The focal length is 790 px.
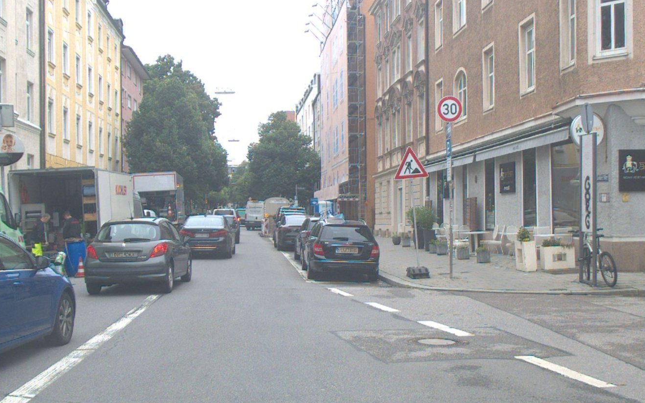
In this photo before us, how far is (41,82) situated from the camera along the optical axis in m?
42.0

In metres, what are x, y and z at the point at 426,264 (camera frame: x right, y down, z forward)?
(2.99, 1.73, 22.60)

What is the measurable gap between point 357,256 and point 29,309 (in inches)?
447

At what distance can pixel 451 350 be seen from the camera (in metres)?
8.93

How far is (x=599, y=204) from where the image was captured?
1897 cm

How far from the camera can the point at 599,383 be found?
7.32 metres

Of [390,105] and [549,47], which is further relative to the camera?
[390,105]

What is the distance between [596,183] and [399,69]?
28.2 metres

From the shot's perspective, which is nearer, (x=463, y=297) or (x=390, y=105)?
(x=463, y=297)

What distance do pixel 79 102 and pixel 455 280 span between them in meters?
39.4

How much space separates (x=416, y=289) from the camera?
16.7 m

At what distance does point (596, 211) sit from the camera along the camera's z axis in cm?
1593

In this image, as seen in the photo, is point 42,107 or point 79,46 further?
point 79,46

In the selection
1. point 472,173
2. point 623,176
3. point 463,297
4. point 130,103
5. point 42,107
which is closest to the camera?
point 463,297

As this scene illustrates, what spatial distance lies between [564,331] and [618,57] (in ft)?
32.1

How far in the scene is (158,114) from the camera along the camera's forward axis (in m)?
64.2

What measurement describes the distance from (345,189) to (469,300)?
52.0 metres

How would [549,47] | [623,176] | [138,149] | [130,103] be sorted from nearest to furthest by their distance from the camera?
[623,176] < [549,47] < [138,149] < [130,103]

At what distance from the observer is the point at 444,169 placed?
3350 centimetres

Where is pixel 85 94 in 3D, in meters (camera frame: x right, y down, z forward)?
(-16.21, -6.98, 53.69)

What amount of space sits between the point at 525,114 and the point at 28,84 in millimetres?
26827

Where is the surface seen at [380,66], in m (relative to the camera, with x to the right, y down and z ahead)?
(3.58, -7.96, 48.69)

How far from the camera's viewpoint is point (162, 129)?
64236mm
